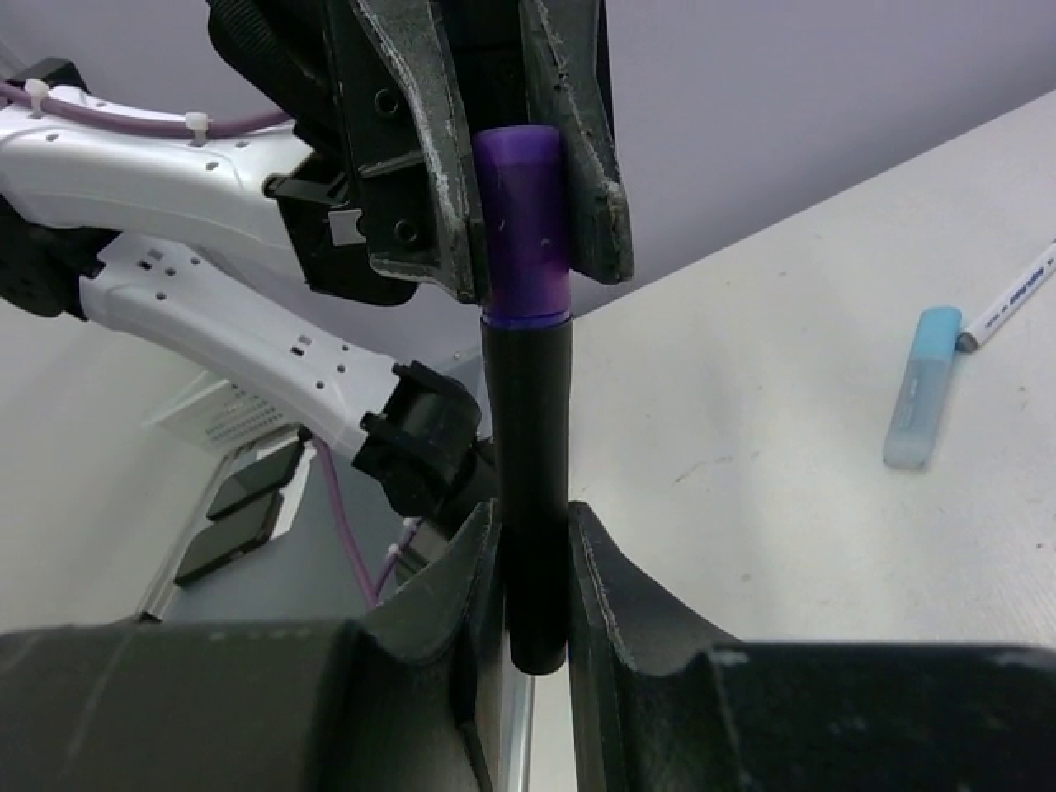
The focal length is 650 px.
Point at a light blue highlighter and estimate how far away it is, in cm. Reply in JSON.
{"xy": [919, 385], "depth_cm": 38.6}
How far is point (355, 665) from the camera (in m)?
0.038
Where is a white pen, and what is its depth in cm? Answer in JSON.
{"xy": [1010, 301], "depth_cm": 39.7}
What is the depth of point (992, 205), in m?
0.468
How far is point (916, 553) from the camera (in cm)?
33.7
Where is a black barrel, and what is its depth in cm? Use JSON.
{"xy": [532, 479], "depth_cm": 11.7}
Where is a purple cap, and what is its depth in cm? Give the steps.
Position in the image: (523, 223)
Edge pixels: (516, 126), (530, 327)
Size in the image = √((530 − 516)² + (327 − 126)²) = 201 px
Real size ≈ 3.0 cm
Depth = focal length × real size ÷ size in the image = 650 × 3.0 ÷ 201 = 9.7 cm
